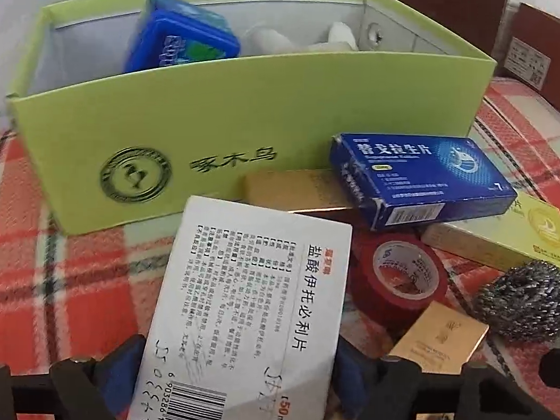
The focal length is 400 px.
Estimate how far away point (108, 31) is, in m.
0.260
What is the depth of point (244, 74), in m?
0.161
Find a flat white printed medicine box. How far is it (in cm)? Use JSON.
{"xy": [251, 326], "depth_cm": 13.4}
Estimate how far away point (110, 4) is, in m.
0.245
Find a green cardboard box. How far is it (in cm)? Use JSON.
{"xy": [240, 140], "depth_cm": 19.0}
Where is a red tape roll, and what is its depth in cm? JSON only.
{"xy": [397, 272], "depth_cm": 20.1}
